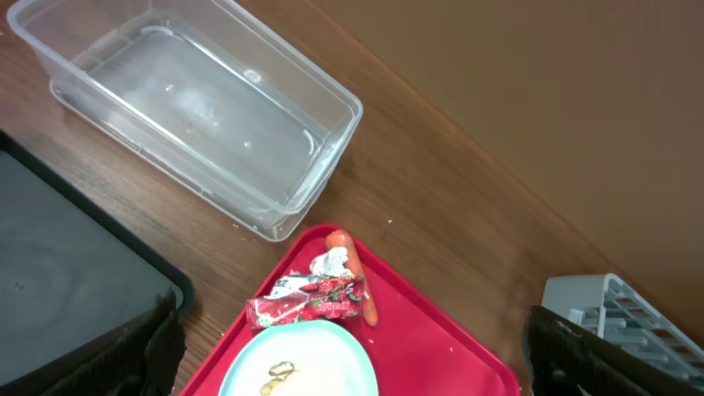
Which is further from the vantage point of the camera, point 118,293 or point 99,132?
point 99,132

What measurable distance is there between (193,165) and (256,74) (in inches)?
7.13

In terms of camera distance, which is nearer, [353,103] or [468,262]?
[353,103]

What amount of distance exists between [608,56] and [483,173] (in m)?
0.256

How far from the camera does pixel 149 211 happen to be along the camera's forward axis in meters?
0.399

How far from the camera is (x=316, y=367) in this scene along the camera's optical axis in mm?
411

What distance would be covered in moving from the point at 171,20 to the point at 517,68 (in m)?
0.509

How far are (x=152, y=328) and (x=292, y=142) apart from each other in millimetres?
440

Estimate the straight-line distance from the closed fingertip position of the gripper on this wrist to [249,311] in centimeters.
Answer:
33.1

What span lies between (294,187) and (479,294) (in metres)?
0.335

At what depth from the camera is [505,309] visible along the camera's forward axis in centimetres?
57.8

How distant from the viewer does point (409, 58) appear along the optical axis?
2.041ft

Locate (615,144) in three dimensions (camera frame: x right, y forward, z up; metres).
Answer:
(0.422, 0.569, 0.087)

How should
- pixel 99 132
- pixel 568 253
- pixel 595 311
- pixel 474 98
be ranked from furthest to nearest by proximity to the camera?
pixel 568 253, pixel 474 98, pixel 595 311, pixel 99 132

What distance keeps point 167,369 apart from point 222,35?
18.76 inches

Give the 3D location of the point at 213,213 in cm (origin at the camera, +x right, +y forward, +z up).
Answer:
(-16.8, 43.0, -1.8)

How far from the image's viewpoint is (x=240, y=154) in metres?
0.468

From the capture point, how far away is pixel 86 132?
39.8 cm

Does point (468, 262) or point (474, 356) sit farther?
point (468, 262)

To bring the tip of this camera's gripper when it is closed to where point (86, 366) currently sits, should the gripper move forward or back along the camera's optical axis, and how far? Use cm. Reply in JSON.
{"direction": "back", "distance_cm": 3.2}

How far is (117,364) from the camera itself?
0.071 m

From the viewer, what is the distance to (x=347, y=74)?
59.9cm

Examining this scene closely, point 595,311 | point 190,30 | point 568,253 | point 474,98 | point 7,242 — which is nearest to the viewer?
point 7,242

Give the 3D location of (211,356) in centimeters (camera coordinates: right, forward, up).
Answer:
(-14.6, 36.4, -16.3)

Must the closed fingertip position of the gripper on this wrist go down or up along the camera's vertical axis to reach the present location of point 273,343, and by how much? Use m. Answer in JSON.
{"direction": "down", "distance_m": 0.128}

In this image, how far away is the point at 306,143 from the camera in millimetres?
515

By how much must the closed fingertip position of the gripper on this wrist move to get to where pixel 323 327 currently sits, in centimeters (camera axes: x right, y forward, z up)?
(-3.4, 32.6, -11.8)
